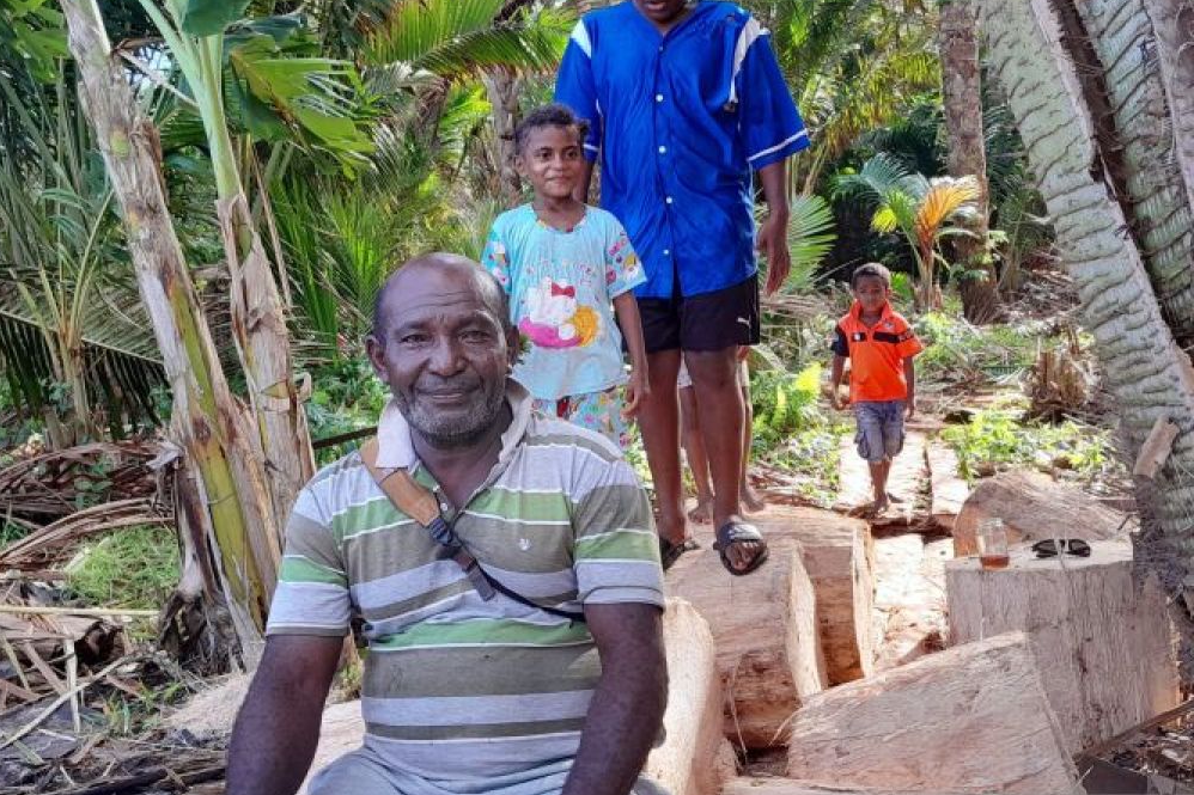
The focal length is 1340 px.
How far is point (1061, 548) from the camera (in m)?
4.367
